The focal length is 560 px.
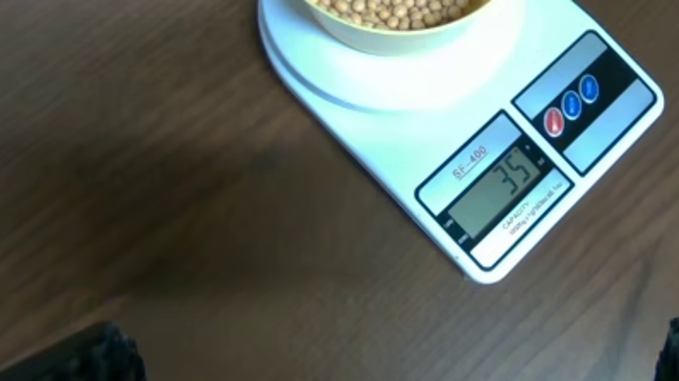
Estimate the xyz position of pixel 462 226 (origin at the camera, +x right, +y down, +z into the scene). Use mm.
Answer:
(62, 18, 273)

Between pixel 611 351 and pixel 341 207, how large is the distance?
156 mm

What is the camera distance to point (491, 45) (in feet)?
0.916

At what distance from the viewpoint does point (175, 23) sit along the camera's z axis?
0.334 metres

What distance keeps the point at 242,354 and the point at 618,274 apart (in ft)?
0.644

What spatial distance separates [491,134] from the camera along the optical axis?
0.926 ft

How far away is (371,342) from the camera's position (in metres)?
0.279

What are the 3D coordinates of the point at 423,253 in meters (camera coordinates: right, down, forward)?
(0.044, 0.033, 0.289)

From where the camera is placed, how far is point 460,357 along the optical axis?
27.4 centimetres

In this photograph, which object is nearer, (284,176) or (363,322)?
(363,322)

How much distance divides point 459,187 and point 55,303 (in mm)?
210

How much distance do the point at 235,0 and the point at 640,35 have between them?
9.67 inches

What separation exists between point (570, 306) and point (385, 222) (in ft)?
0.343

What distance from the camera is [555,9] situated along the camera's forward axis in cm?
29.7

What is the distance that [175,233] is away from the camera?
301 mm

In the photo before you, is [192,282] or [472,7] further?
[192,282]

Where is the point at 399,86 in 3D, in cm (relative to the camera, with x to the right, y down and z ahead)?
(3.0, -5.1, 26.9)

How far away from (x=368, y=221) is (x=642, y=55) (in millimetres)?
192

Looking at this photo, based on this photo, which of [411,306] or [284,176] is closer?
[411,306]

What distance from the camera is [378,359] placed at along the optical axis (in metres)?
0.277

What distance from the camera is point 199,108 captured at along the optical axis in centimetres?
31.8
